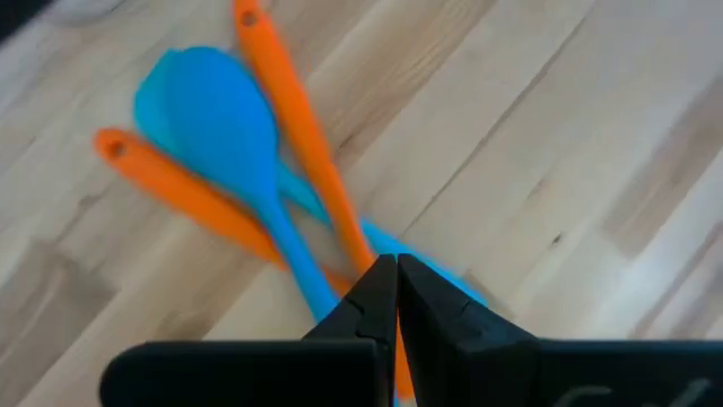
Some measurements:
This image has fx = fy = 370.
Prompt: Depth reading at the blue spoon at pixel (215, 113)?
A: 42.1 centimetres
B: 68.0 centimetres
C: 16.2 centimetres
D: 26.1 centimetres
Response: C

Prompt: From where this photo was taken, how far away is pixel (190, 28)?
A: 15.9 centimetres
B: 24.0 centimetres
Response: A

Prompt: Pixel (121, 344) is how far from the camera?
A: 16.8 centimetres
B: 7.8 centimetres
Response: A

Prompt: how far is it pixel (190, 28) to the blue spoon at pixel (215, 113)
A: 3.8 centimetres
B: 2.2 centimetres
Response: A

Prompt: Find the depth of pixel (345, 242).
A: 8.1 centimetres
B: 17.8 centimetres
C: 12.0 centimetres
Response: B

